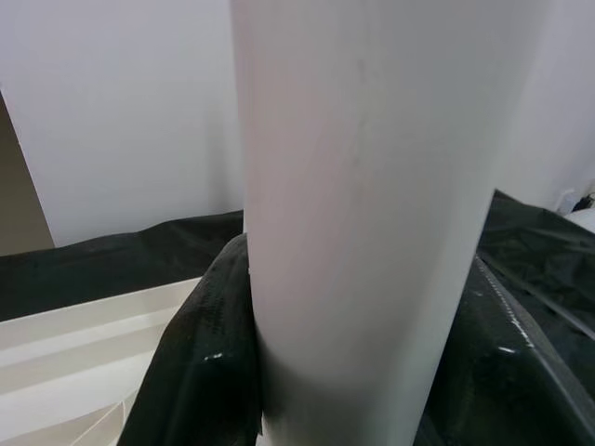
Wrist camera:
Q1. Could you estimate how far the point at (x=362, y=163) is from the camera? No need to be exact. Tell me briefly.
A1. It's 5 cm away.

Q2. For this image, determine the depth of the point at (x=257, y=265). No need to be exact. Tell me briefly.
A2. It's about 6 cm away.

Q3. How far from the camera would you say the point at (x=240, y=293) is? No need to be exact. Tell me briefly.
A3. 7 cm, roughly.

Q4. What's the distance to the point at (x=384, y=411) from the camera position? No need to be exact. Tell me briefly.
A4. 6 cm.

Q5. Give me the range from the camera to the point at (x=495, y=295). No need to be exact. Tell me briefly.
A5. 6 cm from the camera.

Q6. the camera and the point at (x=320, y=332) less than 10 cm apart?
A6. Yes.

